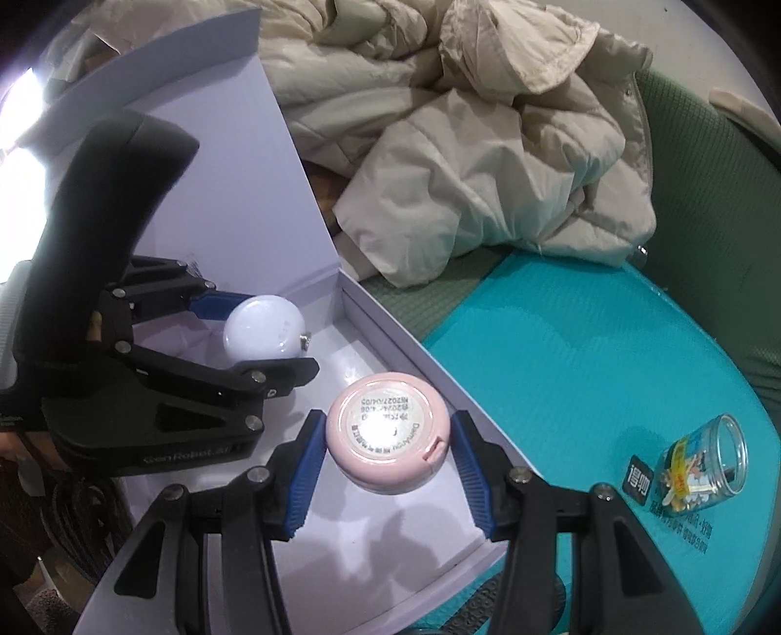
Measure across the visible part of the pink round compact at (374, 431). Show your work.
Actual span ≈ 4.1 cm
Opposite edges: (326, 426), (449, 439)
Apparent span = √((449 − 326)² + (439 − 426)²) = 124 px
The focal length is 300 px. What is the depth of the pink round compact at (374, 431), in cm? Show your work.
Depth = focal length × actual span ÷ apparent span = 300 × 4.1 ÷ 124 = 9.9 cm
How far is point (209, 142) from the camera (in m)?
0.16
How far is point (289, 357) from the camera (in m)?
0.14
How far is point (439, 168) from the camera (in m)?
0.23
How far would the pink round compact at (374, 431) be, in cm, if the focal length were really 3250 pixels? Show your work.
Depth = focal length × actual span ÷ apparent span = 3250 × 4.1 ÷ 124 = 107.5 cm
